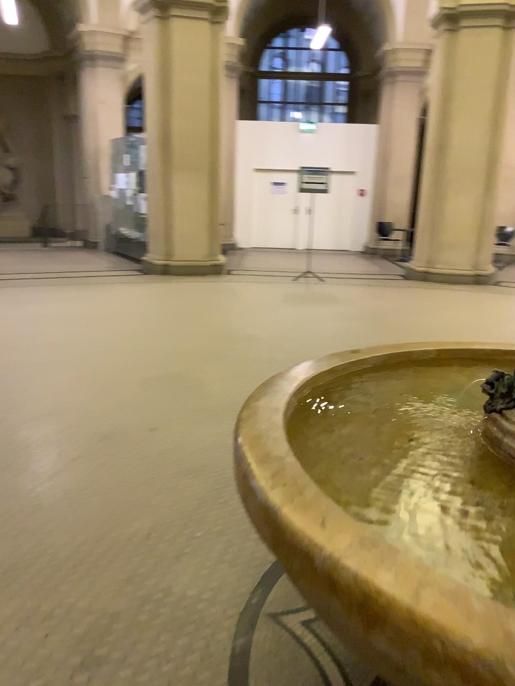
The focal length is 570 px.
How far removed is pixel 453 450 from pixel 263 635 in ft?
2.79

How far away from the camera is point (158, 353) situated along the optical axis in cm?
478

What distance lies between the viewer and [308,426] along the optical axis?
1768 mm

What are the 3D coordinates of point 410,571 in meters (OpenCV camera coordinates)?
(0.25, 0.38, 0.93)

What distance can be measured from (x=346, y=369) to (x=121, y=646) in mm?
1167

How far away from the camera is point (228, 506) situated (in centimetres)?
258

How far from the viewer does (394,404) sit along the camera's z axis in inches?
77.8

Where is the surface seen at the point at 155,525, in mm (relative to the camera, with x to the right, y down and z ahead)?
(-426, 802, 2412)

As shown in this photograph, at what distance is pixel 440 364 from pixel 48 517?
1768 millimetres

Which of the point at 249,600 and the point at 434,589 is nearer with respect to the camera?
the point at 434,589

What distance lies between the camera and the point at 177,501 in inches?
103

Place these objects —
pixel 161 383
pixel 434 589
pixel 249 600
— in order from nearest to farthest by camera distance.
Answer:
pixel 434 589, pixel 249 600, pixel 161 383

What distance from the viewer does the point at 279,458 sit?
1.31 m

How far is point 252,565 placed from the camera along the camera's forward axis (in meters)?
2.19

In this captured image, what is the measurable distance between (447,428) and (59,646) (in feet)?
4.55

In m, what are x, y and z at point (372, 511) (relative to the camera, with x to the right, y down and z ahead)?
(0.28, 0.42, 1.37)

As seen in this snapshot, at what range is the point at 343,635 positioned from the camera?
95 cm

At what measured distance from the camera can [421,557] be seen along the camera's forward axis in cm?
118

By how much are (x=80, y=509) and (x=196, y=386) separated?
66.1 inches

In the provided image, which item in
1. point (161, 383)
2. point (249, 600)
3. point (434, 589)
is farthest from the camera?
point (161, 383)

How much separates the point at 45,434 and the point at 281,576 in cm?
177
